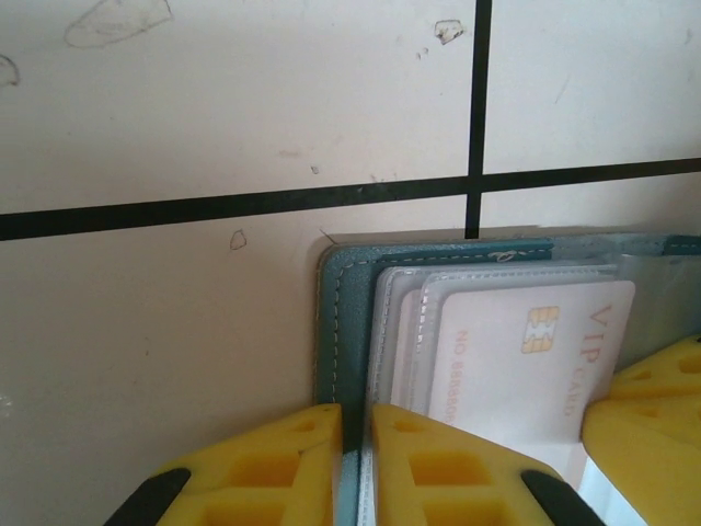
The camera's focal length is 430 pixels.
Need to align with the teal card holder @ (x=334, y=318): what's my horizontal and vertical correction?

left 0.004 metres and up 0.024 metres

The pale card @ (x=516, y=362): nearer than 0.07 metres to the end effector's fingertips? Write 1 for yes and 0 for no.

1

